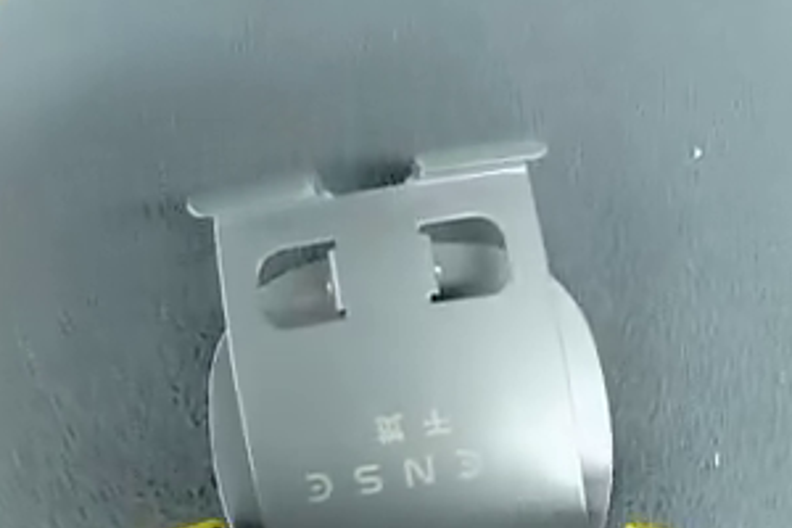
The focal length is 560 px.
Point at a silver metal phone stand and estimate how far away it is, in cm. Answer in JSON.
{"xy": [413, 402], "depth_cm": 9.6}
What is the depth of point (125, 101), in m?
0.111
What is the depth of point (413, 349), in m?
0.096
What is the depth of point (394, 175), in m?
0.113
